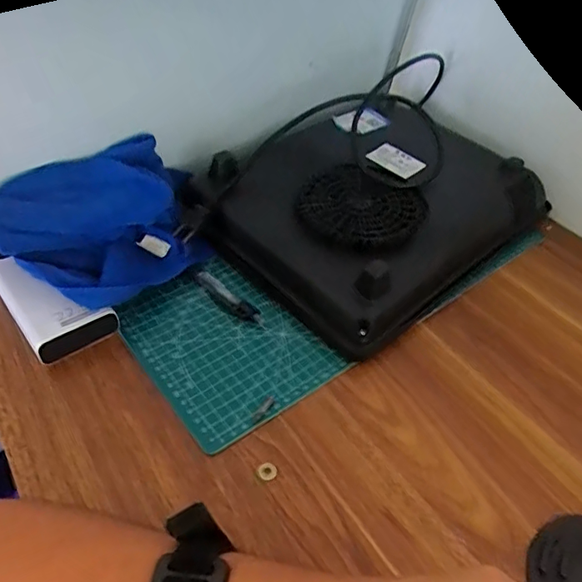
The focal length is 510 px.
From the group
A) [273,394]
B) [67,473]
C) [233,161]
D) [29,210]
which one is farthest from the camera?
[233,161]

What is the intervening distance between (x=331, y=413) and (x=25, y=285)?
294mm

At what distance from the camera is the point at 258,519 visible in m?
0.339

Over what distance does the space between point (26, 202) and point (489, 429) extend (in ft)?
1.425

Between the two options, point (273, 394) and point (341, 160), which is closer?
point (273, 394)

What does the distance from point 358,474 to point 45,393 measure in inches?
9.63

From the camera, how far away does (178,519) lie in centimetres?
24.9

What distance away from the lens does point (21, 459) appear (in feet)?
1.166

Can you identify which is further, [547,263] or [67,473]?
[547,263]

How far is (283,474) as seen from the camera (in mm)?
359

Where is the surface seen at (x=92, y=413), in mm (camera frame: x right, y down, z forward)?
(-147, 91, 382)

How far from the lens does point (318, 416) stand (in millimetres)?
392

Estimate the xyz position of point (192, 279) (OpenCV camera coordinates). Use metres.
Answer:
(-0.092, -0.010, 0.479)

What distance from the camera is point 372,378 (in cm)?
42.1

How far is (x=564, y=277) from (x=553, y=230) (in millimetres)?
92

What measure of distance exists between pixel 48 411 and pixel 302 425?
0.620 feet

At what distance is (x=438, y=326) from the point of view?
458 mm

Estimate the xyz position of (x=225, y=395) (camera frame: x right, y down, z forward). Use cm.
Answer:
(-5.1, 8.1, 39.8)

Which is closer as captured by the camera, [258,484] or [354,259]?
[258,484]

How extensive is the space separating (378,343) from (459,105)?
15.74 inches

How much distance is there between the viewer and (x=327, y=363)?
42.8 cm

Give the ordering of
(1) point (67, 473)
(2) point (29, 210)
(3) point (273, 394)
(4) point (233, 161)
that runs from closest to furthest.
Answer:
(1) point (67, 473) < (3) point (273, 394) < (2) point (29, 210) < (4) point (233, 161)

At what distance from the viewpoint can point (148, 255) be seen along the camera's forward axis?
1.529 feet
